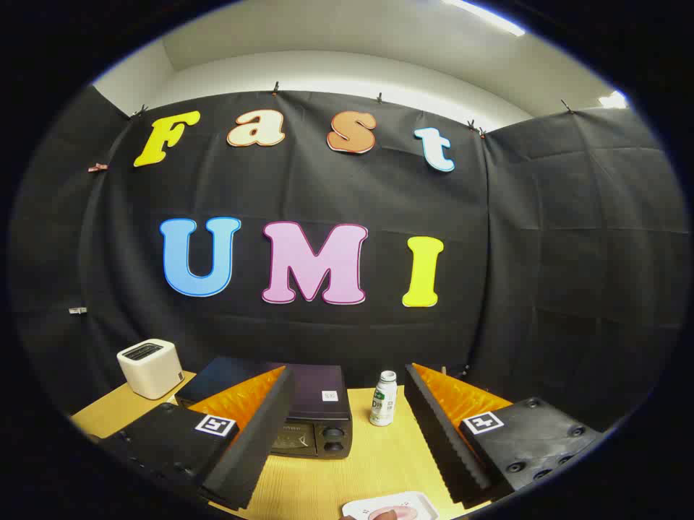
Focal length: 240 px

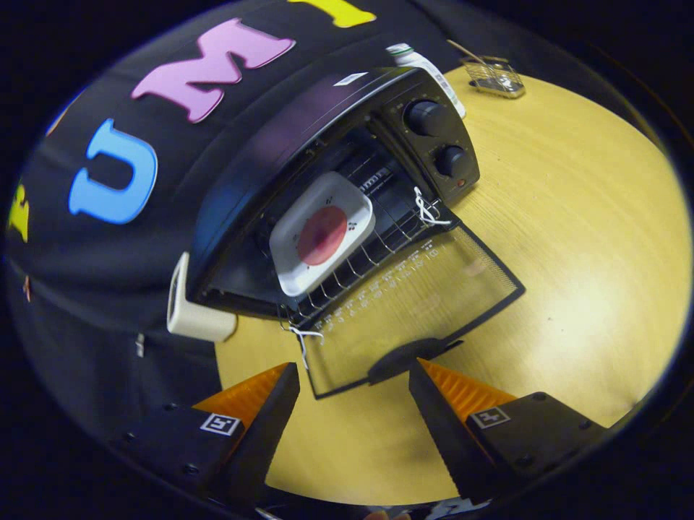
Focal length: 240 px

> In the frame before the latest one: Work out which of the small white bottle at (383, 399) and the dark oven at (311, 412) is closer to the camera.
The dark oven.
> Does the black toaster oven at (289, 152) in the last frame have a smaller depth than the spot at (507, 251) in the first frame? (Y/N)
Y.
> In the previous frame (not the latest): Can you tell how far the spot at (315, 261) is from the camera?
About 82.1 cm.
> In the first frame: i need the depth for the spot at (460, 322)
About 92.6 cm.
